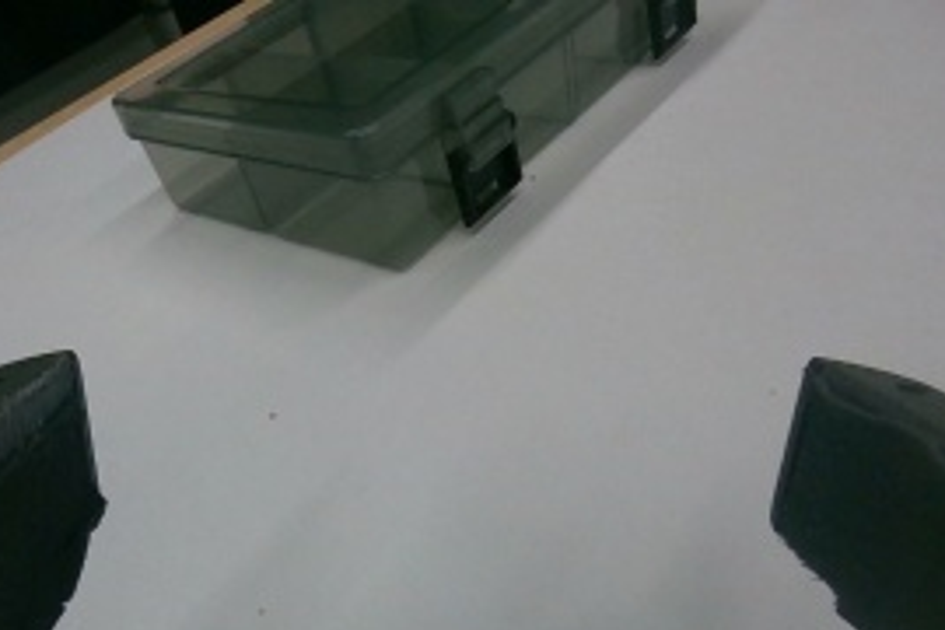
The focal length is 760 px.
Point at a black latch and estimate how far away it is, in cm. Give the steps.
Position in the image: (481, 124)
Endpoints: (469, 79), (492, 207)
Span in pixels = √((492 − 469)² + (207 − 79)²) = 130 px
Physical span ≈ 3.8 cm
Depth = focal length × physical span / span in pixels = 760 × 3.8 / 130 = 22.2 cm
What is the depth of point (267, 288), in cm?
24.8
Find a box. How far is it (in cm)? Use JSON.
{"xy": [341, 131], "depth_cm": 20.4}
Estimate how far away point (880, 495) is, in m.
0.078
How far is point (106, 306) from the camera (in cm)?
26.9
